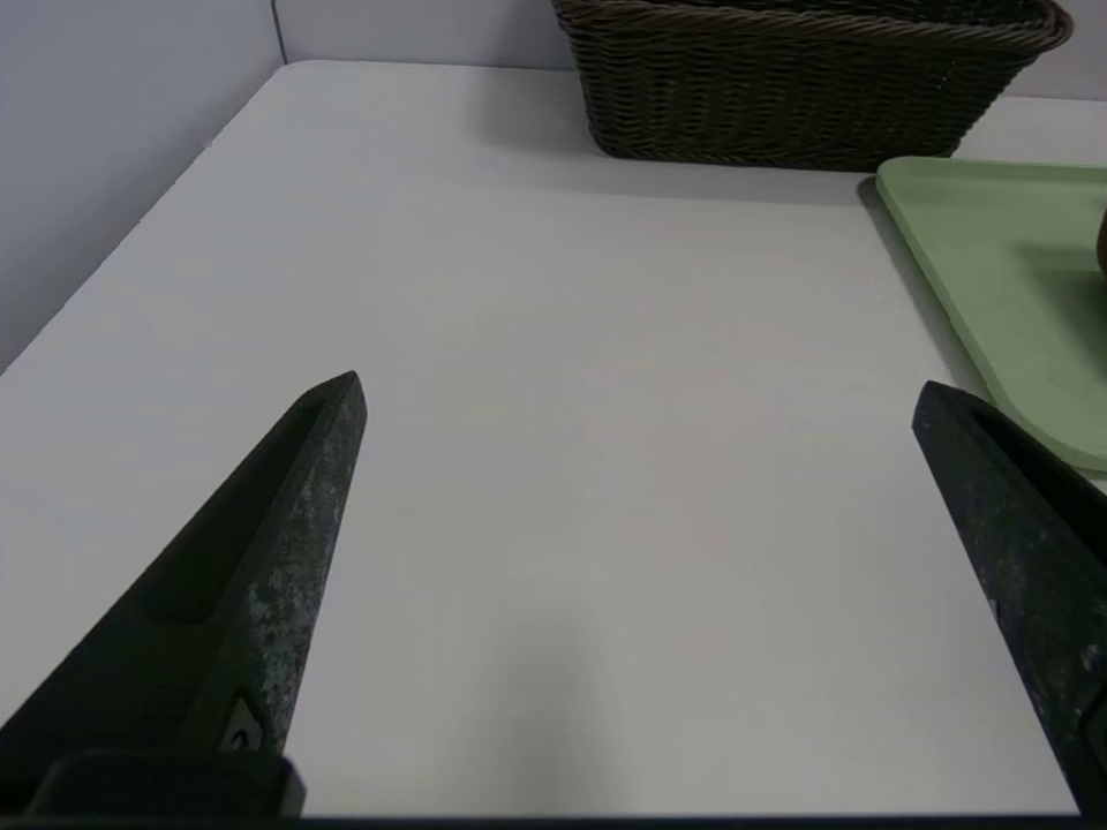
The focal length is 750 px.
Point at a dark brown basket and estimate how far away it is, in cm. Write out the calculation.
Position in the image: (825, 84)
Edge pixels: (582, 85), (1007, 85)
Span in pixels = 1007 − 582 = 425 px
Physical span ≈ 24.6 cm
Depth = focal length × physical span / span in pixels = 750 × 24.6 / 425 = 43.4 cm
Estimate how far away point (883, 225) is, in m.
0.43
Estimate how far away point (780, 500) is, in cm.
27.6
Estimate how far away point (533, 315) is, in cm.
35.5
